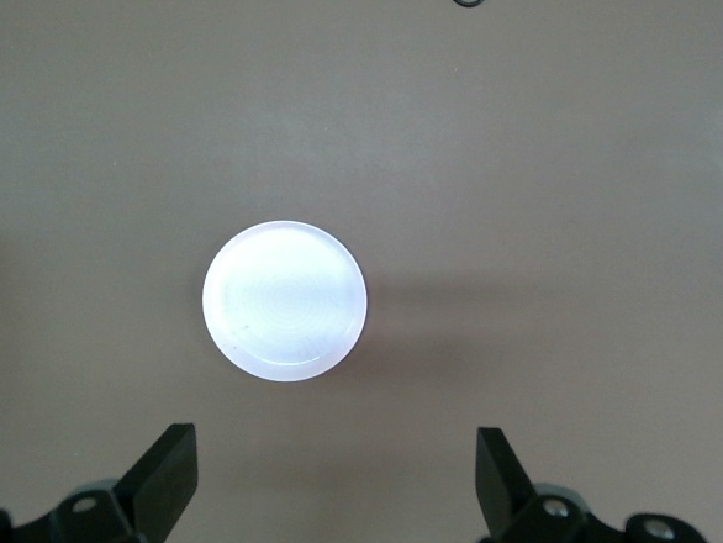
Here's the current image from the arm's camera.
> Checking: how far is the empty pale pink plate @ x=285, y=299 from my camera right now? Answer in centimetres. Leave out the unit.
55.5
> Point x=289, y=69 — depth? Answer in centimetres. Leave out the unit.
53.0
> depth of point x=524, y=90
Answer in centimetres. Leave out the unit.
53.5
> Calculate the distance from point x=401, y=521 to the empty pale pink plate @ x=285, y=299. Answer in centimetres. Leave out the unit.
31.4
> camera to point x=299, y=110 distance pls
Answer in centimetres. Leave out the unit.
53.6
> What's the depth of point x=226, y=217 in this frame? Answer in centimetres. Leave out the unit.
54.9
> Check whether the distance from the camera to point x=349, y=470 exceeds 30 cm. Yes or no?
yes
